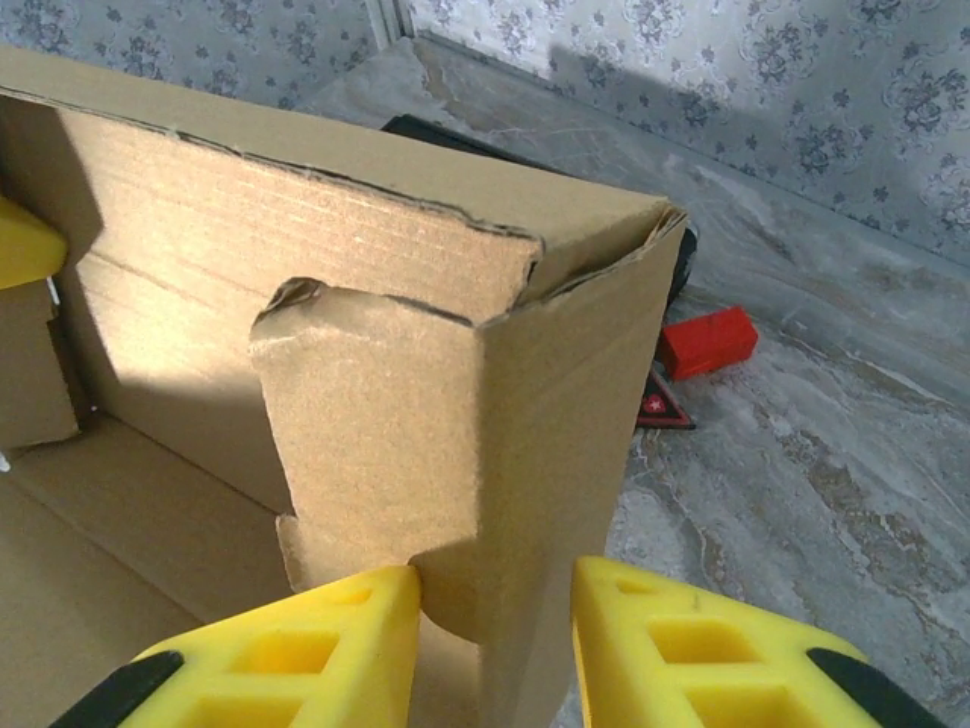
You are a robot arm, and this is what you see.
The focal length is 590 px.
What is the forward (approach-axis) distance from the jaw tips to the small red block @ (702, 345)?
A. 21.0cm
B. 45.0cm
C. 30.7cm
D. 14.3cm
C
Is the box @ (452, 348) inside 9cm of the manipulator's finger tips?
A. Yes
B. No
A
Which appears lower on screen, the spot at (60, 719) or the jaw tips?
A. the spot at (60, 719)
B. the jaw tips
A
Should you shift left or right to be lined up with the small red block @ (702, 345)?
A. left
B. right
B
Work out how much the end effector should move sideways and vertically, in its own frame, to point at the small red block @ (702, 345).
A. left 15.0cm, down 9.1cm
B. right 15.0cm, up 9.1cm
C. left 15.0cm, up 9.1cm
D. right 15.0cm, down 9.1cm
D
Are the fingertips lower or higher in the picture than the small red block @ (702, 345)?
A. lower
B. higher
A
